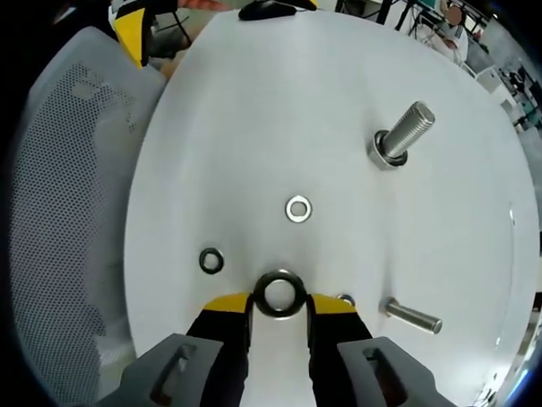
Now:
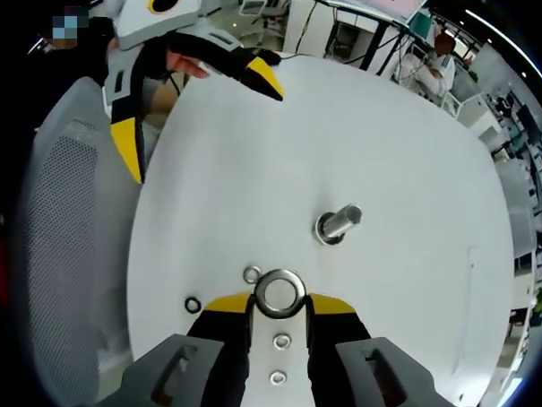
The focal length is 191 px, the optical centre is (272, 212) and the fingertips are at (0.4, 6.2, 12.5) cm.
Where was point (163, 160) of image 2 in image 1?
[173, 101]
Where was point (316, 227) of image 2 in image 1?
[374, 145]
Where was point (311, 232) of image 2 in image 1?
[367, 153]
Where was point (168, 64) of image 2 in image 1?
[180, 1]
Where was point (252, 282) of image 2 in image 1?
[296, 220]
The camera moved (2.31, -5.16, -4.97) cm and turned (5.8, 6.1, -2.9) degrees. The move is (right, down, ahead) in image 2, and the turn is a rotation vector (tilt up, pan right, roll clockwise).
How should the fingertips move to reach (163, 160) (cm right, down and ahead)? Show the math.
Same point in image 1: (173, 101)
Lens distortion: too large to triangulate
Estimated depth ≈ 21.5 cm
Right of the camera ≈ -14.3 cm
Down from the camera ≈ -6.7 cm
From the fingertips = (right, down, depth) - fingertips = (-14.3, -6.7, 21.5) - (0.4, 6.2, 12.5) = (-14.7, -12.9, 9.0) cm
Is that point where the fingertips would close? no
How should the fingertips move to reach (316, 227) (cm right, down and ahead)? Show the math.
Same point in image 1: (374, 145)
Lens distortion: too large to triangulate
Estimated depth ≈ 19.1 cm
Right of the camera ≈ 4.6 cm
Down from the camera ≈ 1.6 cm
From the fingertips = (right, down, depth) - fingertips = (4.6, 1.6, 19.1) - (0.4, 6.2, 12.5) = (4.2, -4.6, 6.6) cm
Is that point where the fingertips would close? no
